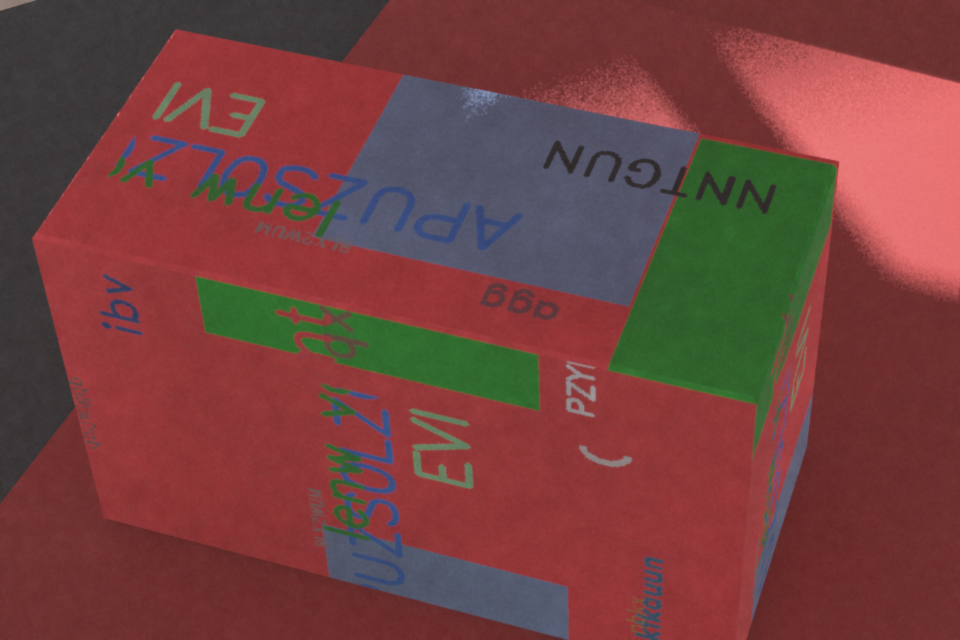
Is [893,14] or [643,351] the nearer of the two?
[893,14]

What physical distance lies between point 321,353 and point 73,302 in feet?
0.155

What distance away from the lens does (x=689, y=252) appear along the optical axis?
36.4 cm

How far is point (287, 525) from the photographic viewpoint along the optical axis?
409 mm

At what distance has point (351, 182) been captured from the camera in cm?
37.9

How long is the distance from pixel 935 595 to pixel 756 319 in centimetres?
8.8

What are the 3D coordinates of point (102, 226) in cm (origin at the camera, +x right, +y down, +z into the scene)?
(-6.5, -1.6, 37.3)

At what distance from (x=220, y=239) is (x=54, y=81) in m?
0.191

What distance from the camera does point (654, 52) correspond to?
20.59 inches

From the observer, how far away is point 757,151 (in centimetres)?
38.1

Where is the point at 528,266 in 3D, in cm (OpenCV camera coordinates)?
(0.8, -0.9, 36.3)

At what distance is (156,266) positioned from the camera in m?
0.367

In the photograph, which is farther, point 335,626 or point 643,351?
point 335,626

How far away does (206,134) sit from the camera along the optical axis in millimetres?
389

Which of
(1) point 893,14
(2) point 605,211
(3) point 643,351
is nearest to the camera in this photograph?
(1) point 893,14

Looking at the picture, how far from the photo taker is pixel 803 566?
0.416 metres

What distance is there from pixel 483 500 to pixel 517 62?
6.62 inches
